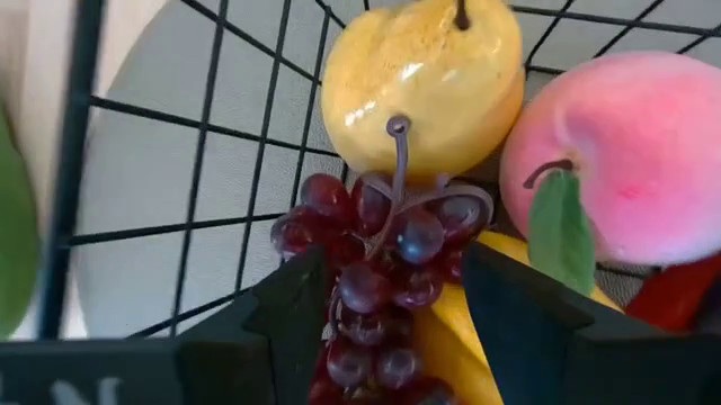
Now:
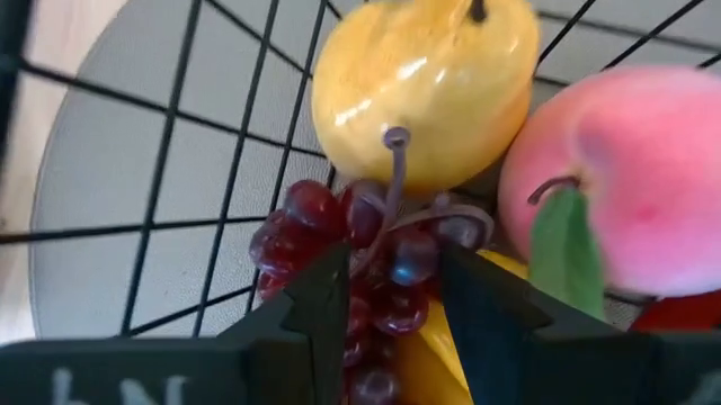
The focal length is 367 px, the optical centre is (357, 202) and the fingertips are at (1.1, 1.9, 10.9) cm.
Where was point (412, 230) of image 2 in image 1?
[418, 210]
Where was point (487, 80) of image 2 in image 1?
[475, 79]
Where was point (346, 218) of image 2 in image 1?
[357, 209]
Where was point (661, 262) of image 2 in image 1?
[649, 236]
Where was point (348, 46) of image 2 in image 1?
[352, 54]
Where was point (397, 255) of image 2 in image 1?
[406, 235]
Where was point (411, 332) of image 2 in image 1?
[426, 306]
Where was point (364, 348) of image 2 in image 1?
[385, 326]
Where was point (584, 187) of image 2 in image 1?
[575, 169]
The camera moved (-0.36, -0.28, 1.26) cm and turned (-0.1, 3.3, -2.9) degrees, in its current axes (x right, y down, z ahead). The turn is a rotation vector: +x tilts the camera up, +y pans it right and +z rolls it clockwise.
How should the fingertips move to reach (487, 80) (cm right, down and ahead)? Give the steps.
In image 1: (475, 79)
Lens distortion: small
Corrected for the turn = (475, 79) rotated by (0.1, -3.3, 2.9) degrees = (458, 86)
Shift in x = 458 - 487 = -29 px
Pixels from centre = 458 - 357 = 101 px
Depth = (focal length * move right - pixels from centre * move ahead) / shift = (367 * (-0.36) - 101 * 1.26) / (-29) = (-132.12 - 127.26) / (-29) = -259.38 / (-29) = 8.9 cm
Right of the camera = (x - centre x) * depth / focal length = (487 - 357) * 8.9 / 367 = 3.2 cm
Down from the camera = (y - centre y) * depth / focal length = (80 - 202) * 8.9 / 367 = -3.0 cm
From the fingertips = (right, down, depth) - fingertips = (3.2, -3.0, 8.9) - (1.1, 1.9, 10.9) = (2.1, -4.9, -2.0) cm
Between the fingers? no
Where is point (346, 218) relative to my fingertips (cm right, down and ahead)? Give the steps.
In image 1: (357, 209)
Lens distortion: small
Corrected for the turn = (357, 209) rotated by (0.1, -3.3, 2.9) degrees = (336, 208)
Shift in x = 336 - 346 = -10 px
Pixels from centre = 336 - 357 = -21 px
Depth = (focal length * move right - pixels from centre * move ahead) / shift = (367 * (-0.36) - (-21) * 1.26) / (-10) = (-132.12 - (-26.46)) / (-10) = -105.66 / (-10) = 10.6 cm
Right of the camera = (x - centre x) * depth / focal length = (346 - 357) * 10.6 / 367 = -0.3 cm
Down from the camera = (y - centre y) * depth / focal length = (218 - 202) * 10.6 / 367 = 0.5 cm
From the fingertips = (right, down, depth) - fingertips = (-0.3, 0.5, 10.6) - (1.1, 1.9, 10.9) = (-1.4, -1.4, -0.3) cm
Between the fingers? maybe
